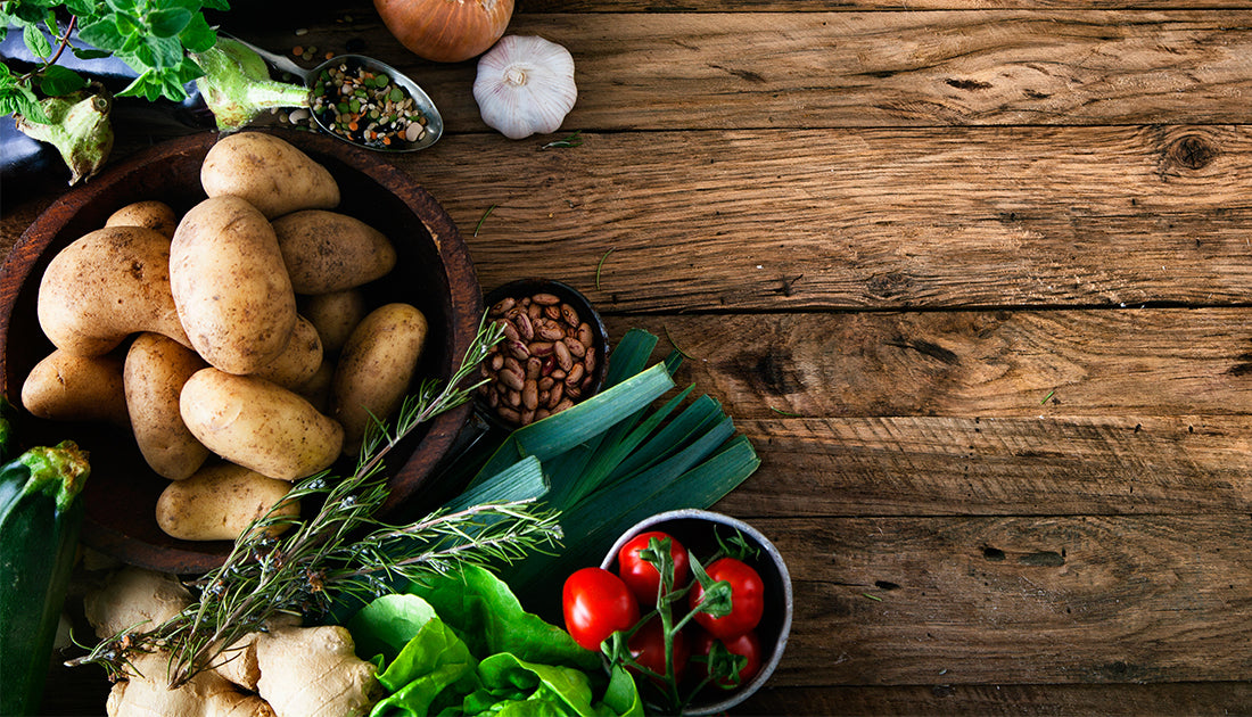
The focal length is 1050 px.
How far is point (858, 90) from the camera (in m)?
0.680
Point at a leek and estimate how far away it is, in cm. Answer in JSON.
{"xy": [622, 462], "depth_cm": 60.5}
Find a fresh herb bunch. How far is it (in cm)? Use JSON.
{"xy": [337, 544], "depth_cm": 50.7}
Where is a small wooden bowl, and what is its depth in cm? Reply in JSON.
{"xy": [583, 313], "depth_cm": 60.4}
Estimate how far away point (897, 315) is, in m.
0.665
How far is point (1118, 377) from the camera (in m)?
0.670
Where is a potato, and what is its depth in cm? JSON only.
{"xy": [232, 286], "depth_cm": 47.2}
